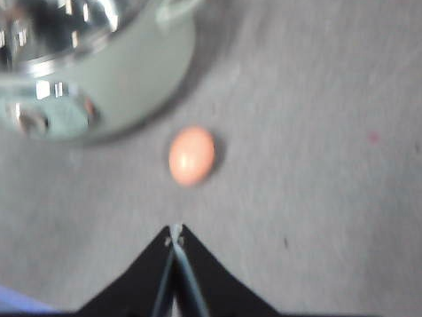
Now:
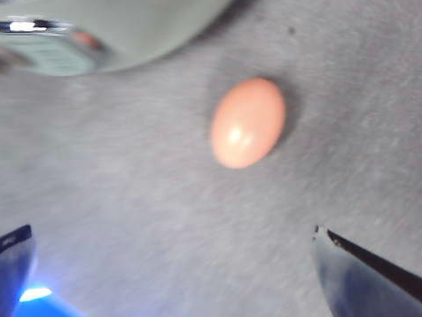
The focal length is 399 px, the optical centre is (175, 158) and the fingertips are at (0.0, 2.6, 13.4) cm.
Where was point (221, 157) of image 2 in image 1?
[177, 180]
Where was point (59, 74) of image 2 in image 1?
[64, 135]
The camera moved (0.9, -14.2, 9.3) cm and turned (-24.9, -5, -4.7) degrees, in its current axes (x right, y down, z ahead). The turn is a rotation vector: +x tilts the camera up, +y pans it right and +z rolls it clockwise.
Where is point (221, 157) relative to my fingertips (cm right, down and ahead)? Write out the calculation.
Match in image 1: (177, 180)
Lens distortion: small
Corrected for the turn = (177, 180) rotated by (24.9, 5, 4.7) degrees = (220, 0)
Parallax in y = 0 - 157 = -157 px
Pixels from centre = 0 - 158 = -158 px
Depth = (focal length * move down - pixels from centre * move ahead) / parallax = (399 * (-14.2) - (-158) * 9.3) / (-157) = (-5665.8 - (-1469.4)) / (-157) = -4196.4 / (-157) = 26.7 cm
Right of the camera = (x - centre x) * depth / focal length = (221 - 175) * 26.7 / 399 = 3.1 cm
Down from the camera = (y - centre y) * depth / focal length = (157 - 158) * 26.7 / 399 = -0.1 cm
Offset = (right, down, depth) - fingertips = (3.1, -0.1, 26.7) - (0.0, 2.6, 13.4) = (3.1, -2.7, 13.3) cm
Between the fingers? no
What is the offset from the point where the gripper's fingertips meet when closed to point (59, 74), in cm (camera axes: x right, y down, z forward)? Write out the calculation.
Match in image 1: (64, 135)
Lens distortion: small
Corrected for the turn = (64, 135) rotated by (24.9, 5, 4.7) degrees = (99, -62)
Parallax in y = -62 - 74 = -136 px
Pixels from centre = -62 - 158 = -220 px
Depth = (focal length * move down - pixels from centre * move ahead) / parallax = (399 * (-14.2) - (-220) * 9.3) / (-136) = (-5665.8 - (-2046)) / (-136) = -3619.8 / (-136) = 26.6 cm
Right of the camera = (x - centre x) * depth / focal length = (59 - 175) * 26.6 / 399 = -7.7 cm
Down from the camera = (y - centre y) * depth / focal length = (74 - 158) * 26.6 / 399 = -5.6 cm
Offset = (right, down, depth) - fingertips = (-7.7, -5.6, 26.6) - (0.0, 2.6, 13.4) = (-7.7, -8.2, 13.2) cm
Between the fingers? no
